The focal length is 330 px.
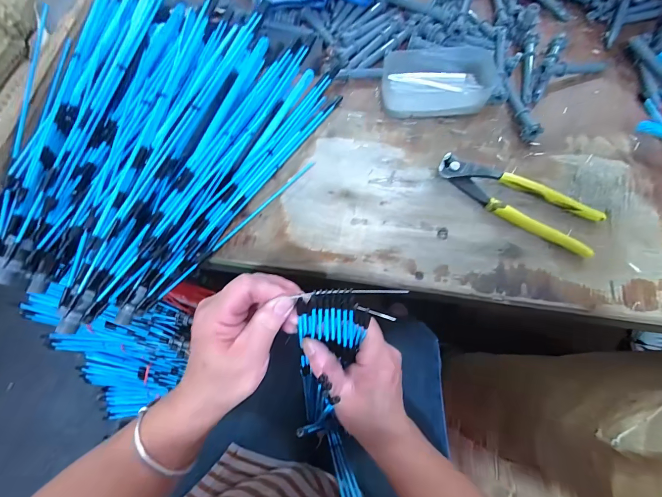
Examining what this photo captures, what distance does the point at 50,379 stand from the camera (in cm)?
110.7

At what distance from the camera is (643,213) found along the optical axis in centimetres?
34.3

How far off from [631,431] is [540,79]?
15.23 inches

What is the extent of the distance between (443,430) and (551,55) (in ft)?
1.568

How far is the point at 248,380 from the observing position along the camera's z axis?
0.230 meters

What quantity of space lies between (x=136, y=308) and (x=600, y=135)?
1.684 feet

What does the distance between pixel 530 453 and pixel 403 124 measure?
0.484 metres

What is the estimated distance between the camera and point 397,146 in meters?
0.372

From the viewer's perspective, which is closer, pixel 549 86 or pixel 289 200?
pixel 289 200

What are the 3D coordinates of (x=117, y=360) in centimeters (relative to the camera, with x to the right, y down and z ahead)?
(-56.6, 29.6, 87.9)

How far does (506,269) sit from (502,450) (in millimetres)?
399

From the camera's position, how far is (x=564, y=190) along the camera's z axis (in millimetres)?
348

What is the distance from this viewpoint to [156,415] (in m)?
0.246

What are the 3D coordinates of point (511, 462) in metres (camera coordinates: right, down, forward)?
(0.285, 0.336, 0.521)

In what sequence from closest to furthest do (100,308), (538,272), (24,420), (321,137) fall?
(100,308) < (538,272) < (321,137) < (24,420)

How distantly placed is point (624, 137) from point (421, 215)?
253 mm

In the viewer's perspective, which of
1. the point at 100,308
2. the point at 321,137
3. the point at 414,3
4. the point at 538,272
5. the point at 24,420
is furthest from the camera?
the point at 24,420

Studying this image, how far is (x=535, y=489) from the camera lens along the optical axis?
1.538 feet

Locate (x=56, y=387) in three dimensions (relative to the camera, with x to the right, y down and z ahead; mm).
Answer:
(-926, 468, 1118)

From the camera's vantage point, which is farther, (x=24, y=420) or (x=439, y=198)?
(x=24, y=420)

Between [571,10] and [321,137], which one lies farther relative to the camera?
[571,10]

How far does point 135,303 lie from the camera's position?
0.941ft

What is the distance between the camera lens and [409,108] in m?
0.380
